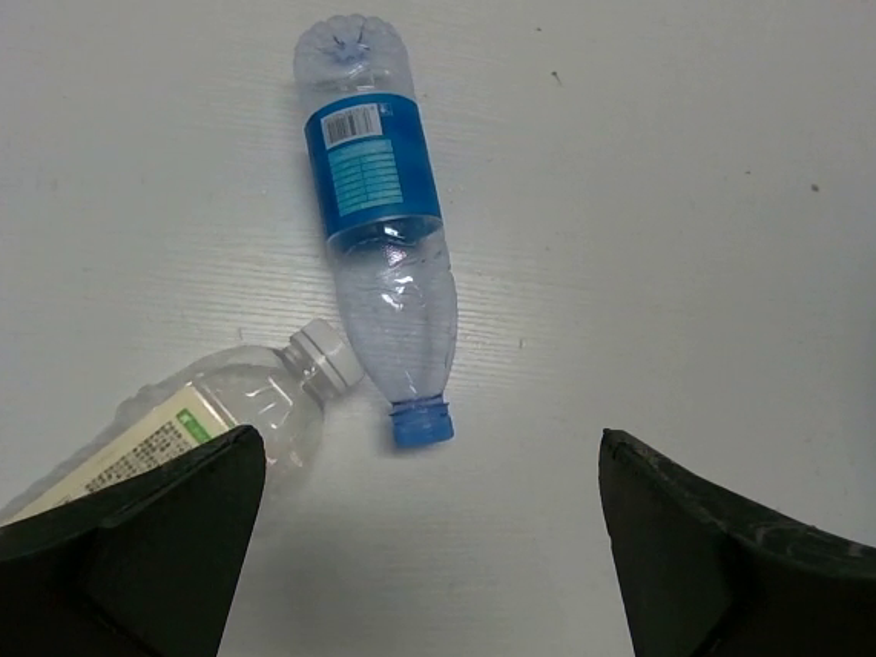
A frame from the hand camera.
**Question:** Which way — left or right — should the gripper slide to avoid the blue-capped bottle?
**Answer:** right

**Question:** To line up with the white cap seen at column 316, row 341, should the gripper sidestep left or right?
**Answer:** left

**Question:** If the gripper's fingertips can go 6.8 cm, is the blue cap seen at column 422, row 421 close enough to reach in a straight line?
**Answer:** no

